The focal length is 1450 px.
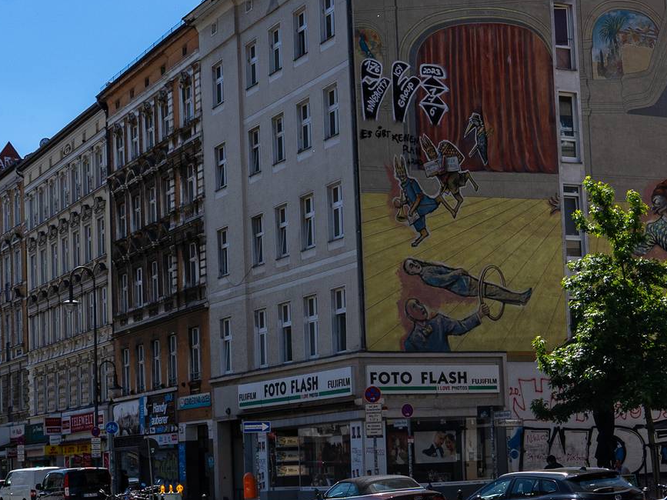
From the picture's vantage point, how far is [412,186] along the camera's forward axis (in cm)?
4136

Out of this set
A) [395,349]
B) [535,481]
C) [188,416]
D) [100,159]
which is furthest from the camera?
[100,159]

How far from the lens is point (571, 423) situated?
4008cm

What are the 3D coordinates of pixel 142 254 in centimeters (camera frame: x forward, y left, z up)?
(5659, 751, -17)

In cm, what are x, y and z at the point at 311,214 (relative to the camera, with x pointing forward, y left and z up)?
(4385, 68, 108)

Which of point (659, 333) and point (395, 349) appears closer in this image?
point (659, 333)

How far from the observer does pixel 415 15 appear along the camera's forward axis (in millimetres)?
41997

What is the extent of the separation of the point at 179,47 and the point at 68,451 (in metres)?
20.8

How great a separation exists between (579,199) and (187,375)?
1613 centimetres

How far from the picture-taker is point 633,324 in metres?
29.0

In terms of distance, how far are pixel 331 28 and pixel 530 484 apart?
21057mm

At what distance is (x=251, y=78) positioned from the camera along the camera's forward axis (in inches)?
1895

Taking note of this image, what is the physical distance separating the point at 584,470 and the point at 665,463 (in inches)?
729

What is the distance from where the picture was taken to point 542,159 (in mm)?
43075

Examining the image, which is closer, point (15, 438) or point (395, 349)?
point (395, 349)

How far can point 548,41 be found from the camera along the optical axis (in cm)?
4353

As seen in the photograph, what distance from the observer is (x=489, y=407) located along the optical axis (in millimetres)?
41541

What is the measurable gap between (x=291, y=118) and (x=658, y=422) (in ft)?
46.4

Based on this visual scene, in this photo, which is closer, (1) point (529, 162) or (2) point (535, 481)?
(2) point (535, 481)

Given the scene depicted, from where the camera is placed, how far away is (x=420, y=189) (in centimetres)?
4147

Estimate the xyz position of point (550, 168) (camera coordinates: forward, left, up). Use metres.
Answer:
(43.16, -6.30, 2.37)

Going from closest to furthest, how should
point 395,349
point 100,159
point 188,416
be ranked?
point 395,349
point 188,416
point 100,159

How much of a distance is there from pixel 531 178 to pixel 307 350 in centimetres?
836
